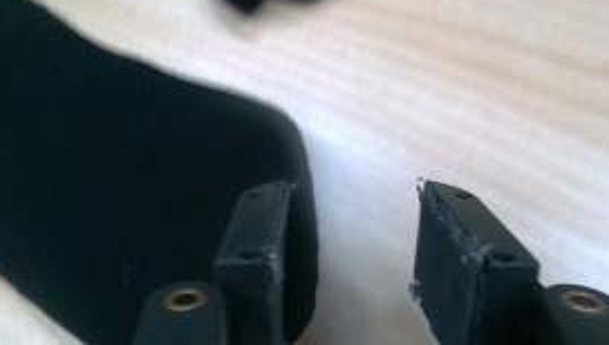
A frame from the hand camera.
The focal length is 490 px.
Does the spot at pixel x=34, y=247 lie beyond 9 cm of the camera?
Yes.

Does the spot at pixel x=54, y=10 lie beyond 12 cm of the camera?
Yes.

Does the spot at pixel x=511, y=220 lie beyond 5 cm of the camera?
Yes.

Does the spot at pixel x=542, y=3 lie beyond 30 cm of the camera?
No.

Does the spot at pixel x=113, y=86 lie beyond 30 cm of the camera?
No.

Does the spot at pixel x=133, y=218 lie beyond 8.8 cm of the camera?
Yes.

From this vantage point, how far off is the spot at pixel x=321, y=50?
Around 17.1 cm.

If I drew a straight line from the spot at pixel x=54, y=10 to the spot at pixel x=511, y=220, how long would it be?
Around 18.1 cm.

